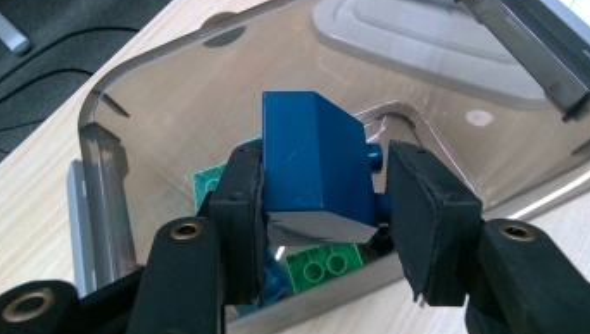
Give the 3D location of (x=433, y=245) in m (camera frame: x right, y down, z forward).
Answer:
(0.028, 0.016, 0.075)

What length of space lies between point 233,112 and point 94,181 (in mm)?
120

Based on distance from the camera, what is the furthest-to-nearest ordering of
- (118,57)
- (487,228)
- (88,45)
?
(88,45), (118,57), (487,228)

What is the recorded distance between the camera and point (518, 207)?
0.476 feet

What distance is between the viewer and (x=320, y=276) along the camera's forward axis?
0.817 feet

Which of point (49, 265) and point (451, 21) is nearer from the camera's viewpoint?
point (451, 21)

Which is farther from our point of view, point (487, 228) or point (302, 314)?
point (302, 314)

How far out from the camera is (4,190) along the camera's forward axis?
0.35 meters

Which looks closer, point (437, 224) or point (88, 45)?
point (437, 224)

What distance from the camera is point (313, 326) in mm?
260

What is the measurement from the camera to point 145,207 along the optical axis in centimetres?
21.6

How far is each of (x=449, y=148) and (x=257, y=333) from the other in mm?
220

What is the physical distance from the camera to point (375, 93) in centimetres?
32.8

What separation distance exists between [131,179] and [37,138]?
0.746 ft

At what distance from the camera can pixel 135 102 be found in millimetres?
223

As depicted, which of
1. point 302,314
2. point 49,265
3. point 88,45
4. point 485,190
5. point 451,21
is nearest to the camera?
point 302,314

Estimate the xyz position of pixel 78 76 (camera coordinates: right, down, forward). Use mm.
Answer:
(-740, -310, 1269)

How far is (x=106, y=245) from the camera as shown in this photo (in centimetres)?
17.2

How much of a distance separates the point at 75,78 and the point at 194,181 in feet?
4.01

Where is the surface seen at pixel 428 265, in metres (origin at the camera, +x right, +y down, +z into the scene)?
(0.027, 0.020, 0.077)

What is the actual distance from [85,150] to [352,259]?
6.79 inches

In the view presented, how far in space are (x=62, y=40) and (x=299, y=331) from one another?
59.24 inches

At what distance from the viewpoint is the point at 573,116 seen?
0.572 ft
